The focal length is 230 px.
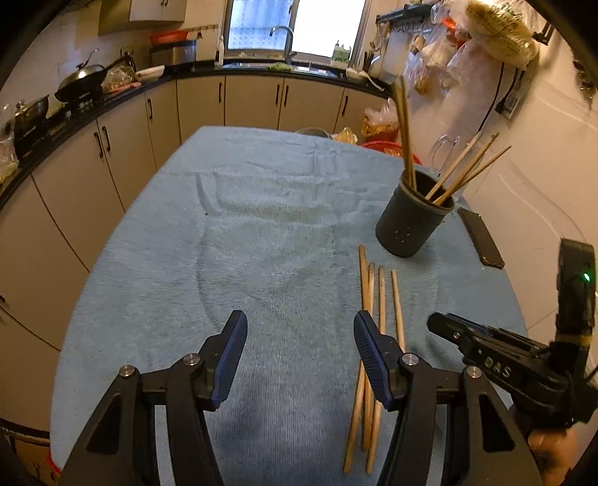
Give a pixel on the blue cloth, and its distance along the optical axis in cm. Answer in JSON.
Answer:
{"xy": [224, 243], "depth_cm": 26.5}

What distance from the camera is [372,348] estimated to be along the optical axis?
0.292 ft

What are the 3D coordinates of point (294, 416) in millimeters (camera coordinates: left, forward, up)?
(4, 162, -136)

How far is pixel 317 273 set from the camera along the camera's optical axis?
0.857 feet

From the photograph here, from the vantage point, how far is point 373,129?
1094 mm

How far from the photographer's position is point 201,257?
0.806ft

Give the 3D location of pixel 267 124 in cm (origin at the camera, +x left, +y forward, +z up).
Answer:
(20.7, 131.6, 86.8)

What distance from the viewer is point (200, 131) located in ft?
1.51

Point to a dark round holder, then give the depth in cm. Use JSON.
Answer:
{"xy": [411, 224], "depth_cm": 25.9}

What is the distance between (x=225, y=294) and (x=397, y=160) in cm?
52.7

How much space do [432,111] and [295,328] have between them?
1097mm

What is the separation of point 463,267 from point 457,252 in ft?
0.10

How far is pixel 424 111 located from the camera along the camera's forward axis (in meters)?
0.83

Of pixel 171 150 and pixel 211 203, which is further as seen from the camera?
pixel 171 150

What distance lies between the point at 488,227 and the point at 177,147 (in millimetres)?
1834

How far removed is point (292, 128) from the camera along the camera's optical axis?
4.383 ft

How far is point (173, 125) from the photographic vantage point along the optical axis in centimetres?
120.2

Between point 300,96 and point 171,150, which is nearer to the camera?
point 300,96

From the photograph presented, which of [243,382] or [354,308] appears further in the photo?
[354,308]
